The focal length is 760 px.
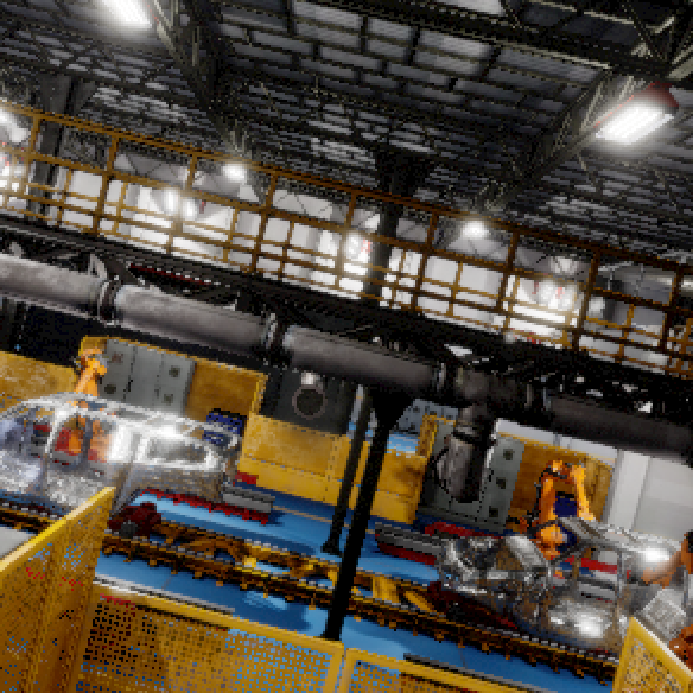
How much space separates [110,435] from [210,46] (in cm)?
848

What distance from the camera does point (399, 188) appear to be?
17.5m

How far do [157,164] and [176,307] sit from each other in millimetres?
25996

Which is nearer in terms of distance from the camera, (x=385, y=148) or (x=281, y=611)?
(x=281, y=611)

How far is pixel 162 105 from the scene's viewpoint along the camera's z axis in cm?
2314

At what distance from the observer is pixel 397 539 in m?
13.8

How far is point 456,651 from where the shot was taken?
10.3 metres

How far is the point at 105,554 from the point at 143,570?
62 centimetres

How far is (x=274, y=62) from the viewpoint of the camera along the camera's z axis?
54.6ft

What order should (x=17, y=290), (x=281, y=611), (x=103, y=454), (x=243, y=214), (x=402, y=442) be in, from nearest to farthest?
(x=17, y=290) < (x=281, y=611) < (x=103, y=454) < (x=402, y=442) < (x=243, y=214)

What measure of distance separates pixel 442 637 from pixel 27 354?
1727 centimetres

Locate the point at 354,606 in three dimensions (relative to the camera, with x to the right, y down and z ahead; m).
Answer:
(0.09, 3.62, 10.71)

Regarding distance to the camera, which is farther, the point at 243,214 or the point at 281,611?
the point at 243,214

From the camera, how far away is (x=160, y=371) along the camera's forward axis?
58.9 ft

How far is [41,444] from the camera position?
1422 centimetres

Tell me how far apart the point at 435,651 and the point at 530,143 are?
12.0 metres

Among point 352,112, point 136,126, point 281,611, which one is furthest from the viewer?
point 136,126

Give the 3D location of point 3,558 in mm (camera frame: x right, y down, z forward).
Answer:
(-1781, 1092, 3863)

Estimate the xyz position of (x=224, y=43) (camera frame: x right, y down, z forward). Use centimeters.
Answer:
(-268, -657, 1619)

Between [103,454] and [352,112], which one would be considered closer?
[103,454]

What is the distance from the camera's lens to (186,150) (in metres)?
9.11

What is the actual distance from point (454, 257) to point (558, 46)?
339 centimetres

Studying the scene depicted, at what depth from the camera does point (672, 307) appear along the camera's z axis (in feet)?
30.4
